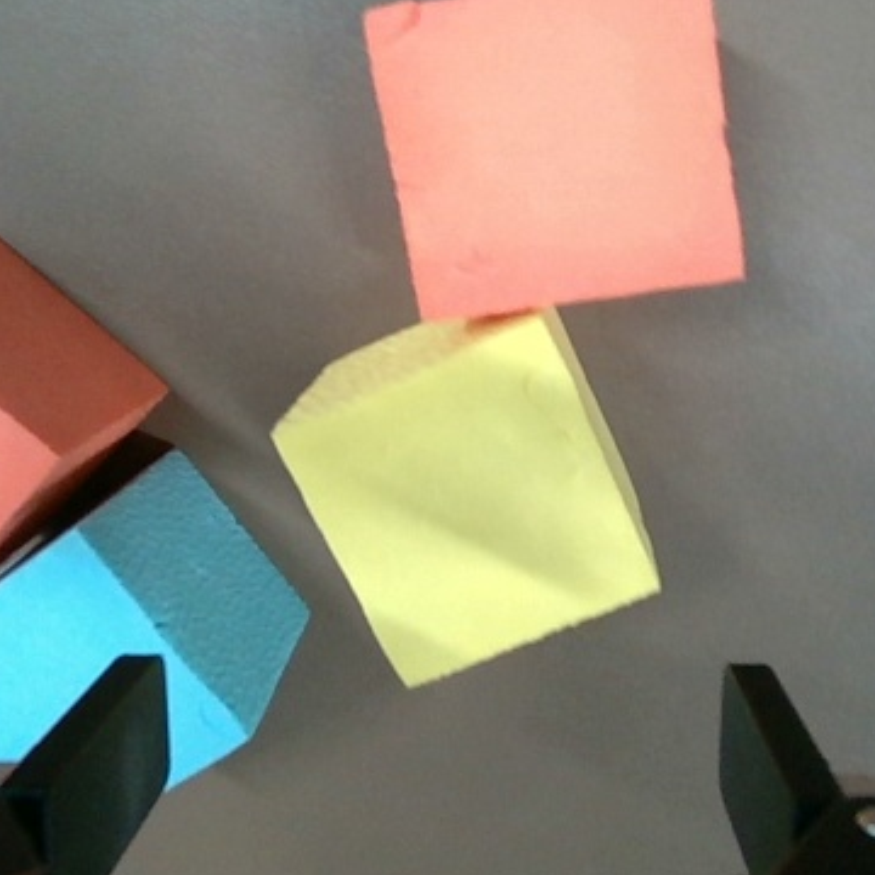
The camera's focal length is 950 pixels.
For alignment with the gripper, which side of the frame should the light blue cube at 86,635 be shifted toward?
Right.
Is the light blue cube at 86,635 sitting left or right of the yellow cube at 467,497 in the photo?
Left.
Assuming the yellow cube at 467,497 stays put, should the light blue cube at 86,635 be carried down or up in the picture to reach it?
Up.
